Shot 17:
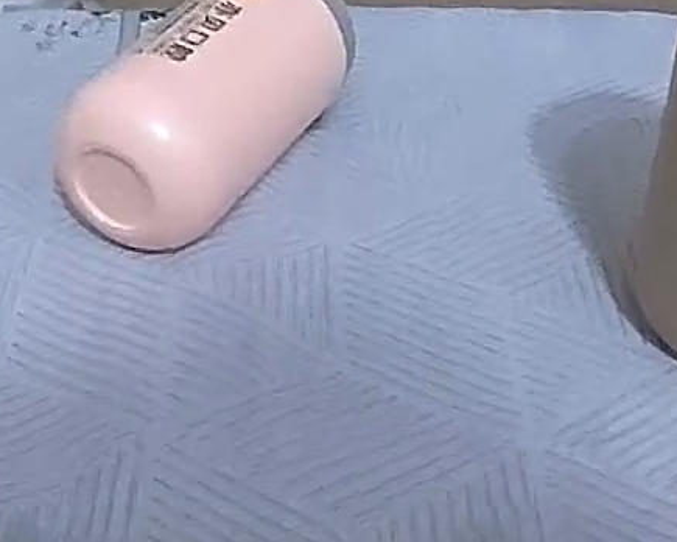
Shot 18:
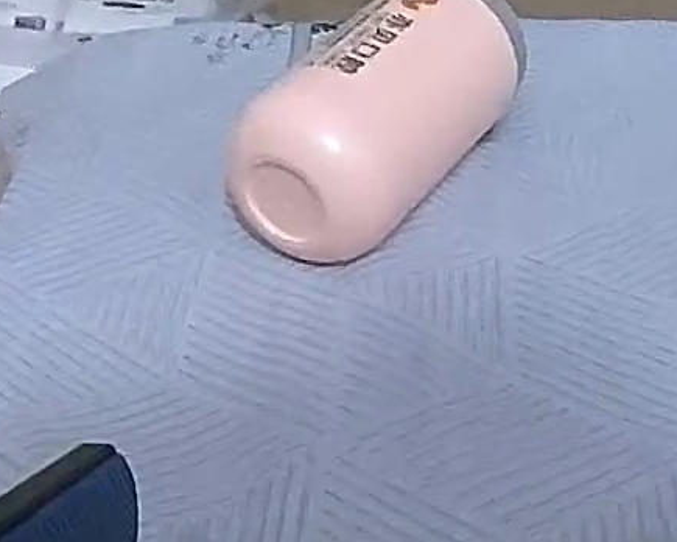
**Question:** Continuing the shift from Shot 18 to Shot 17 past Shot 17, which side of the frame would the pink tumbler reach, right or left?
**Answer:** Left.

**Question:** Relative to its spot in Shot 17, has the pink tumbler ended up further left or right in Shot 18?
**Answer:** Right.

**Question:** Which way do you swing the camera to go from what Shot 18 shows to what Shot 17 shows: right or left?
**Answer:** Right.

